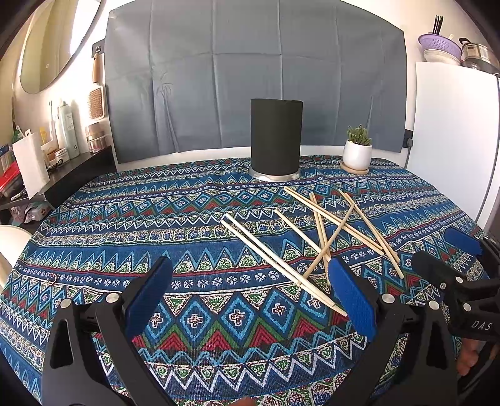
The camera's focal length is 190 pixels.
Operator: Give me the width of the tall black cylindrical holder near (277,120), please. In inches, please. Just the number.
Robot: 3.9
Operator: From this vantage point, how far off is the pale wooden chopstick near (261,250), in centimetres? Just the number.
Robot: 21.9
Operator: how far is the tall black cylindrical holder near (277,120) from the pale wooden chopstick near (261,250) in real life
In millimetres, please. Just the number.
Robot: 239
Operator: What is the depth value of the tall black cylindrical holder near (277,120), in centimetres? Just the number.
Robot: 33.0
